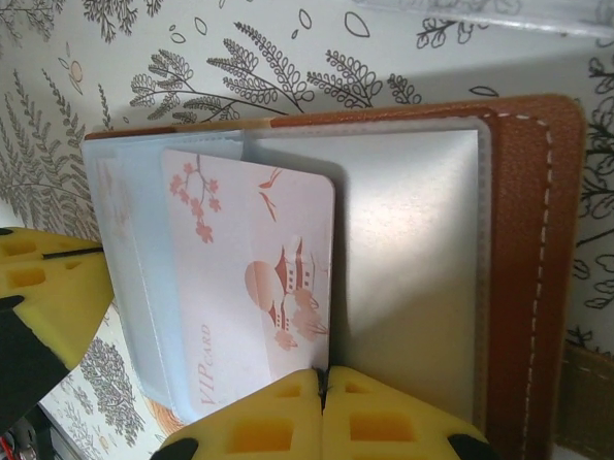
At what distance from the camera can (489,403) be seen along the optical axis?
0.243 feet

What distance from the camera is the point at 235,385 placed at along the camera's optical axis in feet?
0.370

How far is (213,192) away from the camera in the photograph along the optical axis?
97mm

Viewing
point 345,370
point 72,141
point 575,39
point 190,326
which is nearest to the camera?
point 575,39

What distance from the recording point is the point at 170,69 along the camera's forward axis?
11.9cm

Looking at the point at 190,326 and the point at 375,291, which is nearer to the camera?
the point at 375,291

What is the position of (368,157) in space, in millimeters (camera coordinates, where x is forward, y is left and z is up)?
(74, -11, 13)

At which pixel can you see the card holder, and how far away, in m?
(520, 277), 0.066 m

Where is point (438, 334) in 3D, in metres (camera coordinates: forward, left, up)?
(0.074, -0.025, -0.020)

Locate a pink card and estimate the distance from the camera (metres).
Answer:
(252, 277), 0.096 metres

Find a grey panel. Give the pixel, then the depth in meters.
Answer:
(417, 267), 0.073 meters

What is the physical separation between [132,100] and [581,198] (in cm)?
12.9

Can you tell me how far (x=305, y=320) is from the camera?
8.9 cm

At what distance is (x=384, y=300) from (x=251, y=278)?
3.4cm

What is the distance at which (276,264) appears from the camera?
0.090 m

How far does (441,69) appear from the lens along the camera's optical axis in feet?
0.241

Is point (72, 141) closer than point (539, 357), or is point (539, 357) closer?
point (539, 357)

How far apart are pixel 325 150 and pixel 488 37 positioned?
34mm

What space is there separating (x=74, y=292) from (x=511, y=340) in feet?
0.447

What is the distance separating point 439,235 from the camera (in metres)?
0.069
